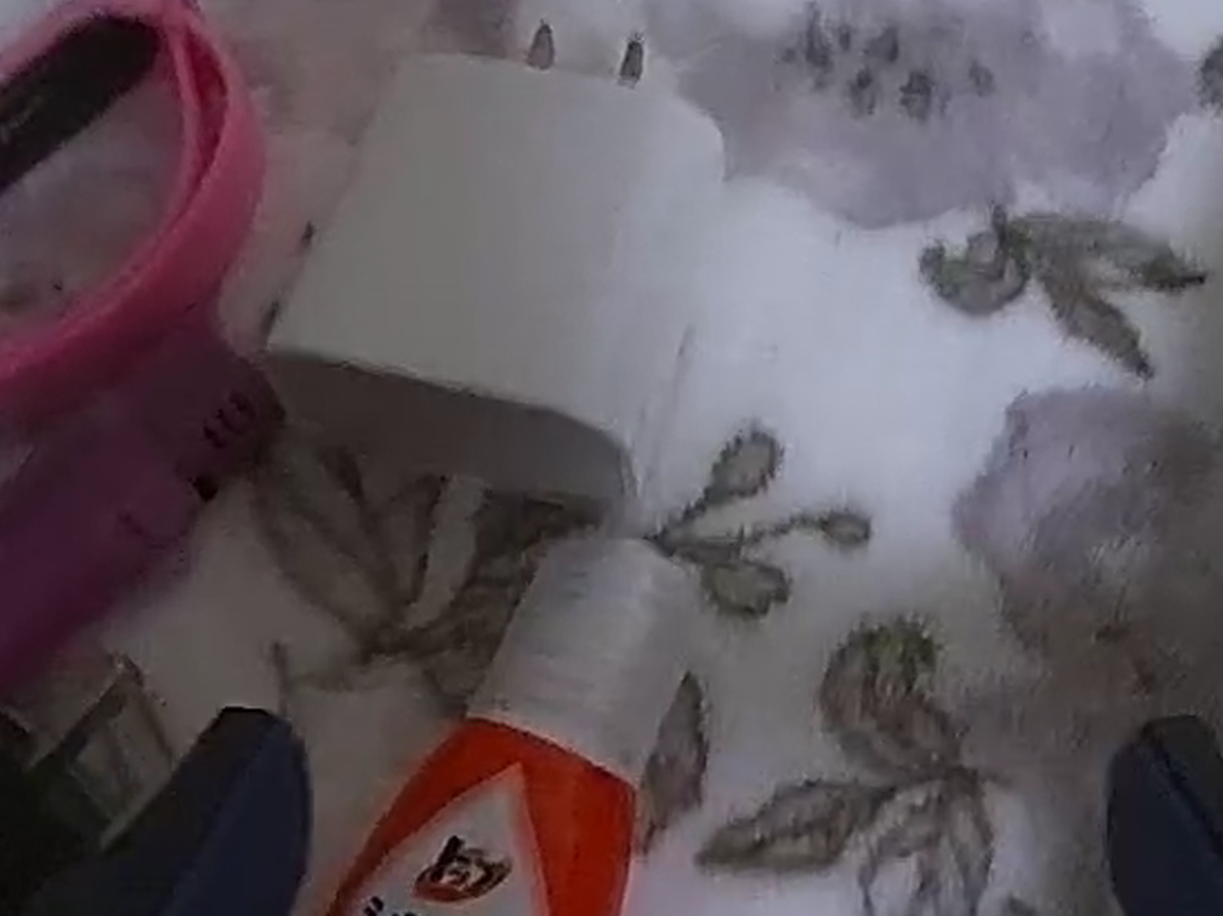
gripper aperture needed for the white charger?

About 4.1cm across.

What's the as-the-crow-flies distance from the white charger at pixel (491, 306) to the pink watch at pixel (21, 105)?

I get 8.5cm.

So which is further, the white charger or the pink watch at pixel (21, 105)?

It's the pink watch.

